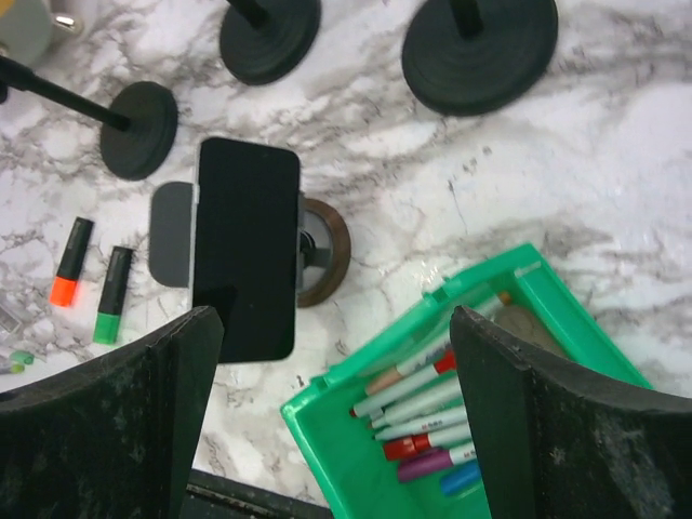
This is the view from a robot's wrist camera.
Distance of the orange marker at (71, 260) from the lens?
=> 48.8 centimetres
checking depth order, the black slab phone at (245, 249) or the low brown round-based stand at (333, 260) nearer the camera?
=> The black slab phone
What is the depth value of the green marker at (111, 294)?
=> 44.7 centimetres
What distance separates the spot at pixel (197, 118) from the camera?
=> 44.3 centimetres
